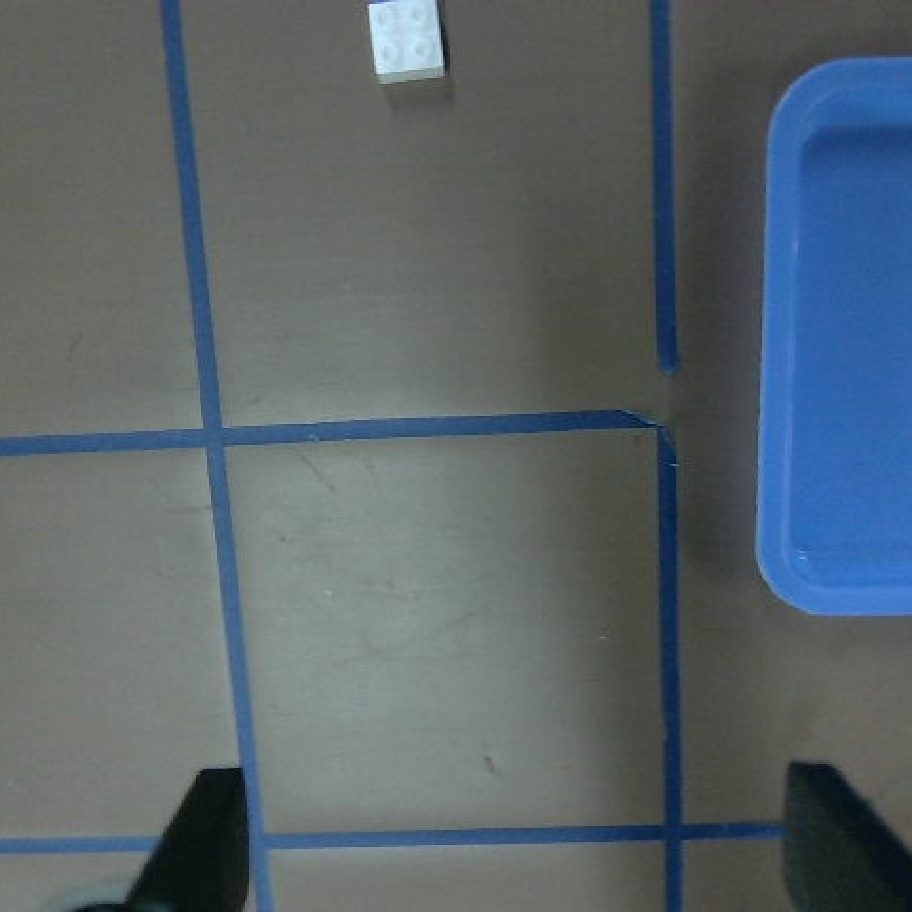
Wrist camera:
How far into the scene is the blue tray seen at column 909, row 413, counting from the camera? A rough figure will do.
459 millimetres

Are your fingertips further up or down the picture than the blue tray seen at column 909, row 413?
down

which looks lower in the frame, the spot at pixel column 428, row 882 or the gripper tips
the spot at pixel column 428, row 882

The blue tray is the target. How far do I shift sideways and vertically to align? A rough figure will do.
right 224 millimetres, up 47 millimetres

